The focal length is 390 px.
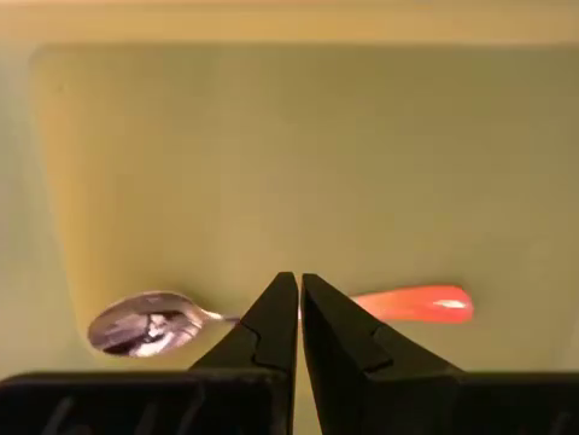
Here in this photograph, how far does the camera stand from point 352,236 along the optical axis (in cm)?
16.9

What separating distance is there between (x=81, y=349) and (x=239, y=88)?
0.162 m

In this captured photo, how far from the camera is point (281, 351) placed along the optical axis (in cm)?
6.3

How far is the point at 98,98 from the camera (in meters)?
0.160

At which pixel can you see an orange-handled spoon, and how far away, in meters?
[411, 301], 0.174 meters

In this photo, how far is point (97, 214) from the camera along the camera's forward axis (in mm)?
179

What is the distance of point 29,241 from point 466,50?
20.8cm

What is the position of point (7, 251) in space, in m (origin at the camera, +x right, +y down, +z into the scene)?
(-0.140, 0.017, 0.183)

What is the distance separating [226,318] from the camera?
190mm

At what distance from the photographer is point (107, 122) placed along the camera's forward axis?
16.3cm

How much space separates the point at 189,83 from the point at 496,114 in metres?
0.118

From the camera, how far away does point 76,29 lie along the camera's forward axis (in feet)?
0.498

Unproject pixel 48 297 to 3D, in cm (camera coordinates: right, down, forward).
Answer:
(-12.5, 4.2, 19.4)

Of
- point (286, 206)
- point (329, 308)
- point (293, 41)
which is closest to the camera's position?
point (329, 308)

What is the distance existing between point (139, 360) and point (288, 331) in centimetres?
15.6

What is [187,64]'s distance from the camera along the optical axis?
0.503 feet

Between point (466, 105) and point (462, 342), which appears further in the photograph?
point (462, 342)

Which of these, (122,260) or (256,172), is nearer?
(256,172)
